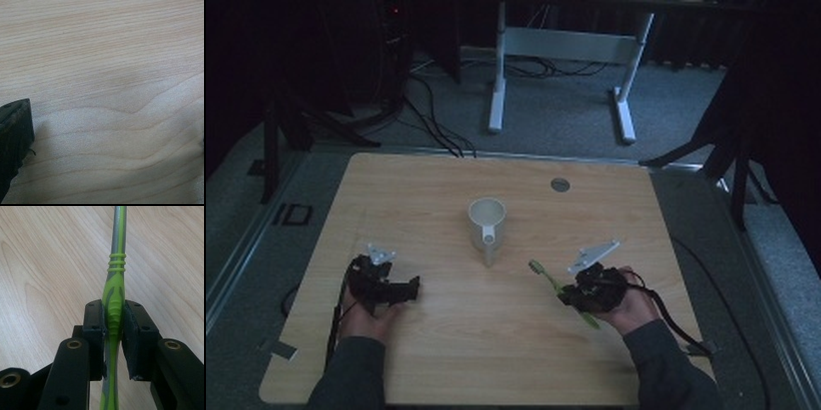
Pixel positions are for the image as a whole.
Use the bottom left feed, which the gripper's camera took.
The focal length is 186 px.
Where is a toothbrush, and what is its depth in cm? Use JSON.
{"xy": [115, 295], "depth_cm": 9.5}
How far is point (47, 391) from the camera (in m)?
0.051
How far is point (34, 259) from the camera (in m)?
0.197
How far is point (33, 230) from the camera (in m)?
0.207
